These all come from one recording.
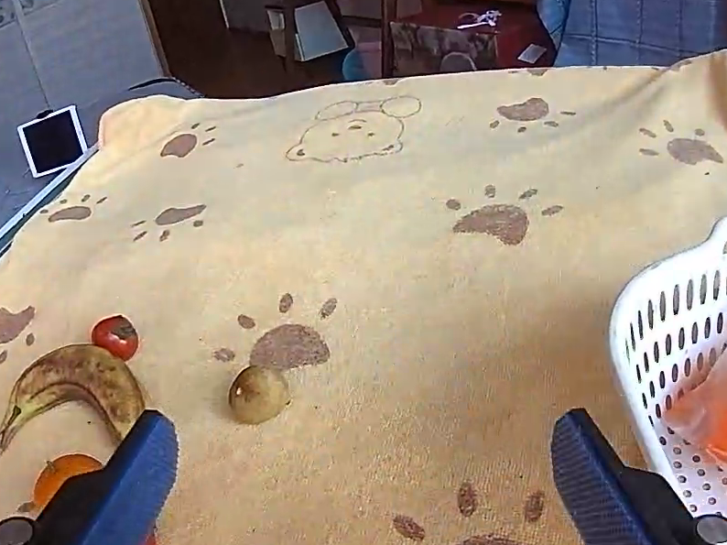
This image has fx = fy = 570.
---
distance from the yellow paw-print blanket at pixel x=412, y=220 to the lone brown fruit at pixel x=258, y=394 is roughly 16 centimetres
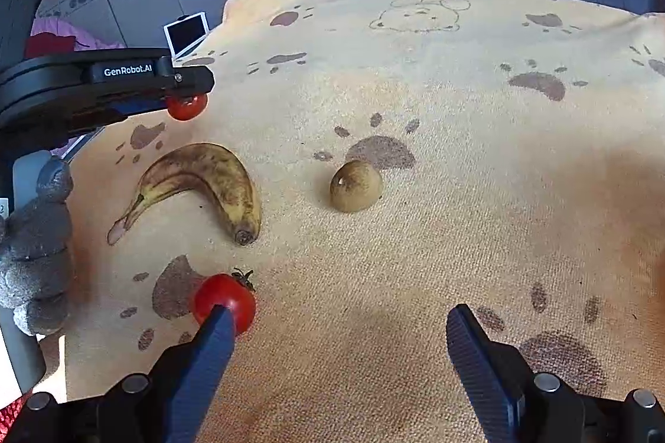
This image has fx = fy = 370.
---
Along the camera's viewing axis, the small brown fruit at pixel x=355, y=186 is 18 centimetres out.
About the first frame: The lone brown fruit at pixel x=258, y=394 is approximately 3 centimetres in width.
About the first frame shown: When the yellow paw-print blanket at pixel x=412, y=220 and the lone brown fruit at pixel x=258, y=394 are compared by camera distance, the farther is the yellow paw-print blanket.
